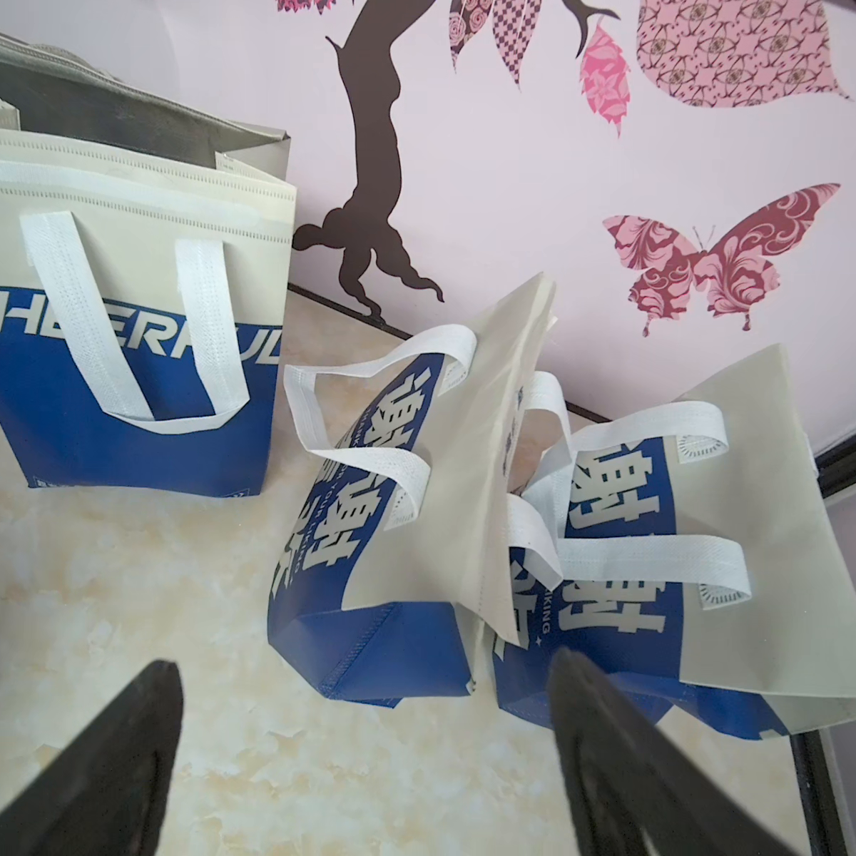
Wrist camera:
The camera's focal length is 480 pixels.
How far forward until the jaws are level with the takeout bag at (118, 257)? In cm, please. Tell me briefly.
22.7 centimetres ahead.
How far forward until the jaws are level with the white handle strap at (51, 230)? In cm, please. Tell me briefly.
21.5 centimetres ahead.
In the wrist view, how should the gripper be shifted to sit in line with the takeout bag at (118, 257)? In cm, please. Answer in a sentence.
Translate 14.7 centimetres to the left and 3.7 centimetres up.
What is the two-direction offset between the gripper axis and the white handle strap at (51, 230)? In cm, please. Answer in a sentence.
17.5 centimetres to the left and 5.3 centimetres up should do it.
